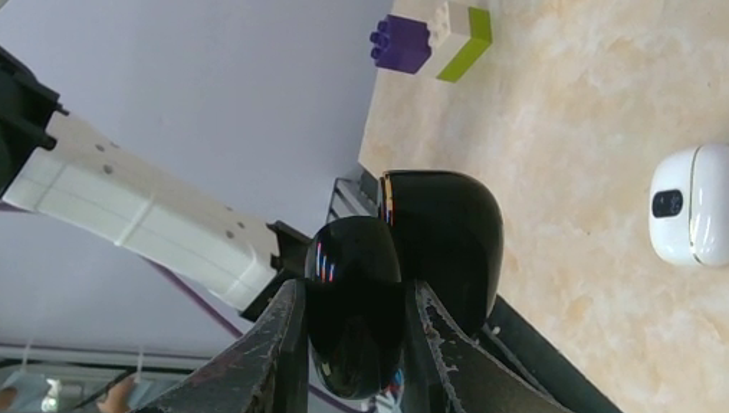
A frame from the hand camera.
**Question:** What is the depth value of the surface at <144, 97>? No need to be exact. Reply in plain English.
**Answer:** The depth of the surface at <144, 97> is 76 centimetres.

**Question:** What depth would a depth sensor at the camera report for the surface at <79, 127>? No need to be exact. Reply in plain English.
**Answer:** The surface at <79, 127> appears at a camera distance of 44 centimetres.

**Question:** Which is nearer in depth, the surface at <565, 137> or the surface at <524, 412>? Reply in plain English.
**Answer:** Weighing the surface at <565, 137> against the surface at <524, 412> for camera distance, the nearer is the surface at <524, 412>.

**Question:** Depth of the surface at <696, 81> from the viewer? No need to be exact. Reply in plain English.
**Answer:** The surface at <696, 81> sits 30 centimetres from the camera.

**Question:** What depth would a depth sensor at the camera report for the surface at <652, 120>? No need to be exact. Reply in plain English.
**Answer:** The surface at <652, 120> lies at roughly 32 centimetres from the camera.

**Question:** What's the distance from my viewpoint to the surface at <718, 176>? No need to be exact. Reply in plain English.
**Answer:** The camera's distance to the surface at <718, 176> comes out to 25 centimetres.

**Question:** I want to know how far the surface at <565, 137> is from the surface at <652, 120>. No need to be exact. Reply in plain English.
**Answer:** The vector from the surface at <565, 137> to the surface at <652, 120> has a length of 7 centimetres.

